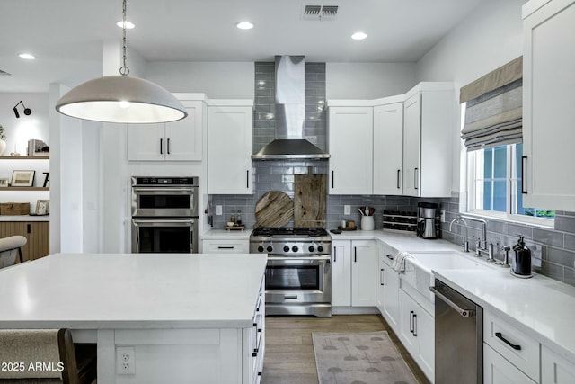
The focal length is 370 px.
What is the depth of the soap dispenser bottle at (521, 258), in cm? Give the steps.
Endpoints: (521, 235), (521, 276)
Physical span ≈ 24.6 cm
Span in pixels = 276 - 235 = 41 px
Depth = focal length · physical span / span in pixels = 370 · 24.6 / 41 = 222.0 cm
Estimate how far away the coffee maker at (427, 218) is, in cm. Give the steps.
Endpoints: (428, 202), (427, 238)
Physical span ≈ 37.3 cm
Span in pixels = √((428 - 427)² + (238 - 202)²) = 36 px
Depth = focal length · physical span / span in pixels = 370 · 37.3 / 36 = 383.4 cm
